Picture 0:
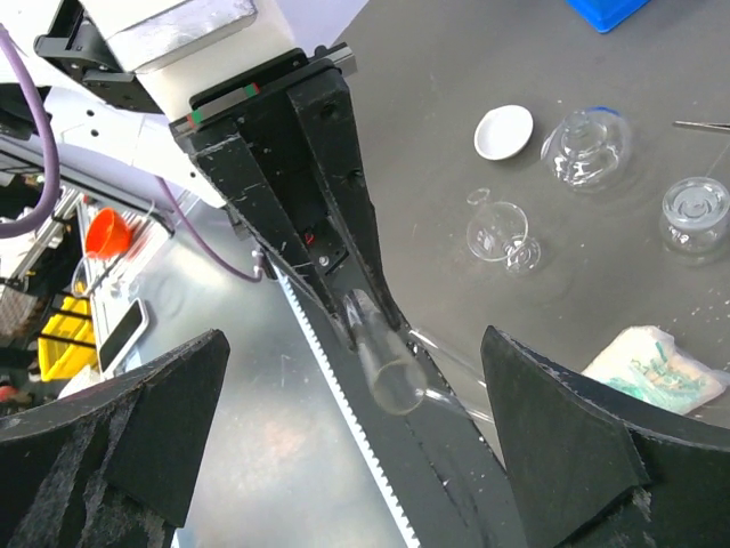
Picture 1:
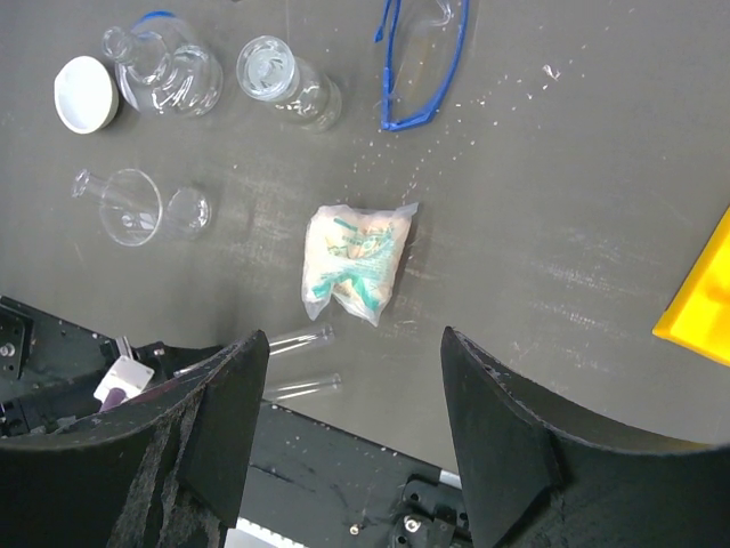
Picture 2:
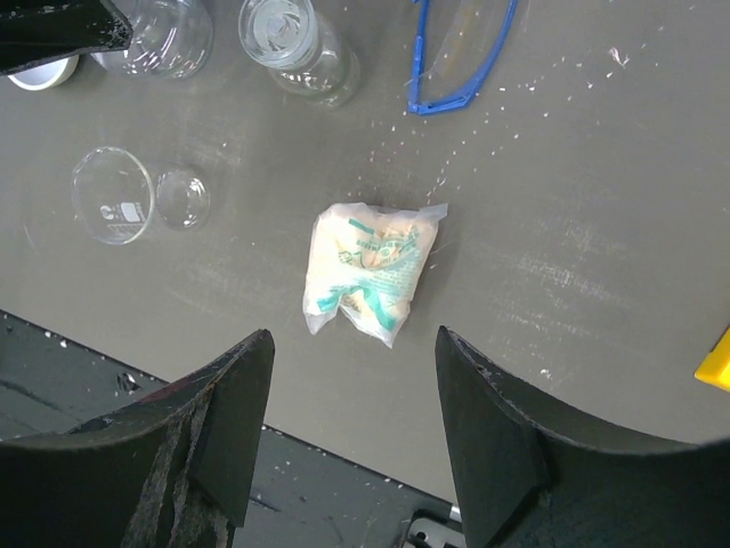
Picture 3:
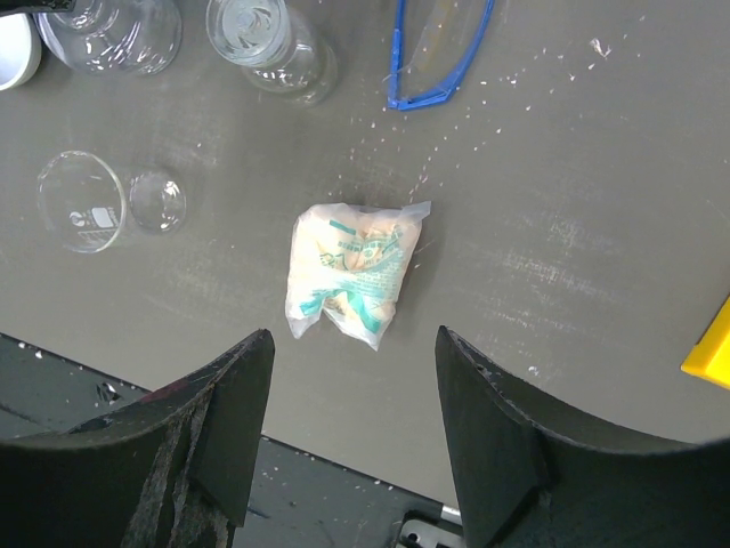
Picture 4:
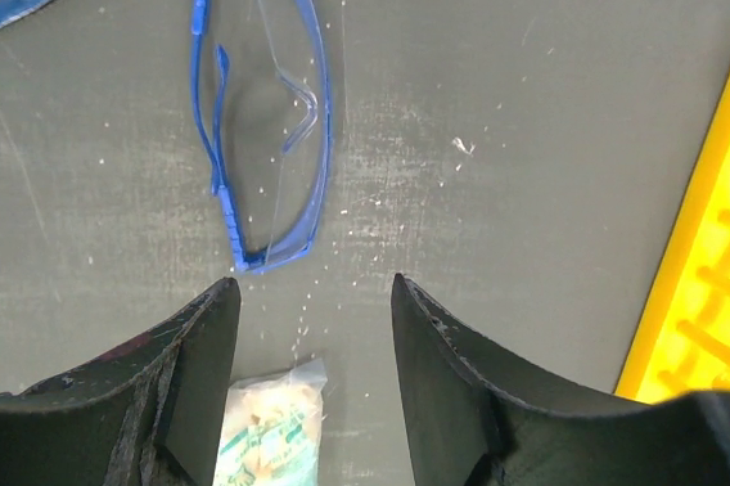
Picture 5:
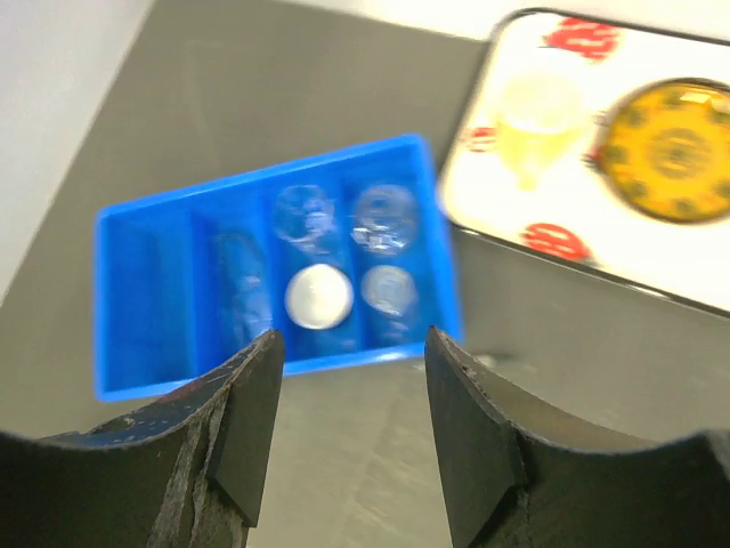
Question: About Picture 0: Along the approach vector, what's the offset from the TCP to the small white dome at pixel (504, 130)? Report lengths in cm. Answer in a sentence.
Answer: That'd be 36.2 centimetres.

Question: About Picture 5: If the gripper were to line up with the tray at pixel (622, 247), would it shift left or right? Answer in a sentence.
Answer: The answer is right.

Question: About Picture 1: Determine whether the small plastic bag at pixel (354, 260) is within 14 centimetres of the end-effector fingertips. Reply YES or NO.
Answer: NO.

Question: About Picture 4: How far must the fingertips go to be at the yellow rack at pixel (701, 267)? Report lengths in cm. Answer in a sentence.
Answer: The gap is 24.0 centimetres.

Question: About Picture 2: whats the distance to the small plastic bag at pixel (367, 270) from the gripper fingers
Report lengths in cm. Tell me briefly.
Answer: Roughly 12.3 centimetres.

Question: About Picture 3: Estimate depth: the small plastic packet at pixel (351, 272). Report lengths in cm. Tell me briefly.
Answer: 26.4 centimetres from the camera.

